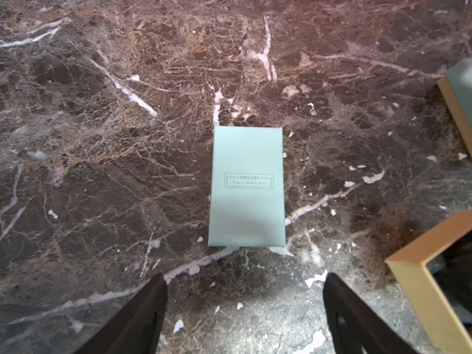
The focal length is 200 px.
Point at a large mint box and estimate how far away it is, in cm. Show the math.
Location: (247, 216)
Edge pixels: (246, 246), (249, 127)
Size in the image = sqrt((249 - 246)^2 + (246 - 127)^2) = 119 px
Physical size: about 7.9 cm
Distance from the camera = focal length * physical size / size in the image = 200 * 7.9 / 119 = 13.3 cm
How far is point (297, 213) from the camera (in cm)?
16.3
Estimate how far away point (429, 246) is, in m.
0.119
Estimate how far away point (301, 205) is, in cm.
16.5
